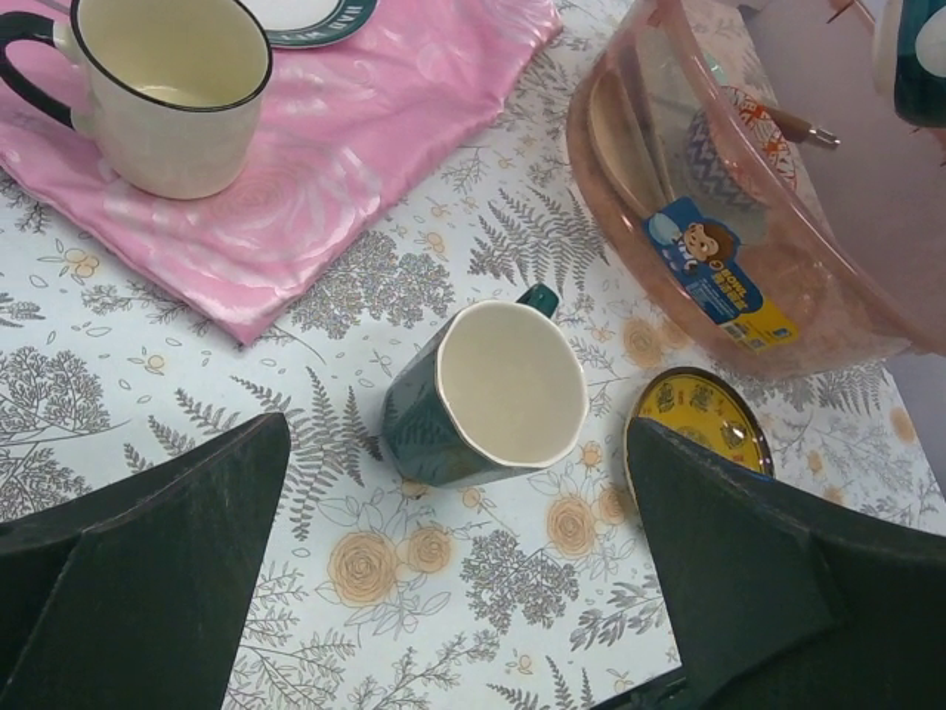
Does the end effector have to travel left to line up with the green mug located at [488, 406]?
No
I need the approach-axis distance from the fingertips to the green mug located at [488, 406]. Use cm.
7.5 cm
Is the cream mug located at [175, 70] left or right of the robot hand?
Left
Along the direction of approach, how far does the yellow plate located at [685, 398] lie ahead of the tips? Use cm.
19.3 cm
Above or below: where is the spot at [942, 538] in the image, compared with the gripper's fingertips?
Below
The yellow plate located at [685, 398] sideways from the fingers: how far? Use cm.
18.0 cm to the right
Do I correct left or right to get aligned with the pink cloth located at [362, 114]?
Left
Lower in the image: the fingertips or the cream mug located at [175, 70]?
The fingertips
